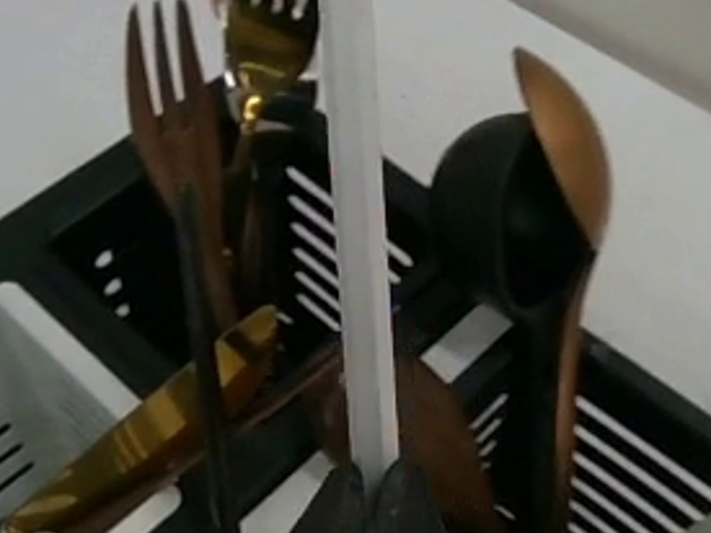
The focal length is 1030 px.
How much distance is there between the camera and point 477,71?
495 mm

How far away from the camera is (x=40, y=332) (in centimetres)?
25.0

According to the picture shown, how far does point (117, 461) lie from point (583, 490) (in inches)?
4.94

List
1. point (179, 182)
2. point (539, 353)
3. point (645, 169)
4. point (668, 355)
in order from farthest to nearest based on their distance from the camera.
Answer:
1. point (645, 169)
2. point (668, 355)
3. point (179, 182)
4. point (539, 353)

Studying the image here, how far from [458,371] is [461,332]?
0.011m

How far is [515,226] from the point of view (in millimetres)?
225

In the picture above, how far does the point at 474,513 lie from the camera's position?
238mm

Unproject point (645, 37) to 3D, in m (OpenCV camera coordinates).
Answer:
(0.139, -0.109, 0.492)

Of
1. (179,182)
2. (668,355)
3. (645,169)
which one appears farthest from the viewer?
(645,169)

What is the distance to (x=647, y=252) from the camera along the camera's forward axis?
1.411ft

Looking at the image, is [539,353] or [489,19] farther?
[489,19]

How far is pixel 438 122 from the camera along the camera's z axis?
475 millimetres

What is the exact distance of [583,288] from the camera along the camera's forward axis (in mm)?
240

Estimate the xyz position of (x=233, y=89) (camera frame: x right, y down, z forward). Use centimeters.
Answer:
(-3.2, -4.7, 27.9)

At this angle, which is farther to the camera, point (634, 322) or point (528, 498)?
point (634, 322)

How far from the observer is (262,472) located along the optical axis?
227 millimetres

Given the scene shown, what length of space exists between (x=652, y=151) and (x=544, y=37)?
0.280 ft

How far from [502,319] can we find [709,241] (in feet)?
0.711

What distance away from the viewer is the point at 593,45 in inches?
20.24

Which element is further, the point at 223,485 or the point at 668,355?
the point at 668,355

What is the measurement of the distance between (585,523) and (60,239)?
16.1 centimetres

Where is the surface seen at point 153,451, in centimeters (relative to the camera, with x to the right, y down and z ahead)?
(-4.4, 4.0, 22.2)

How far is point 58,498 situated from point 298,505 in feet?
0.195
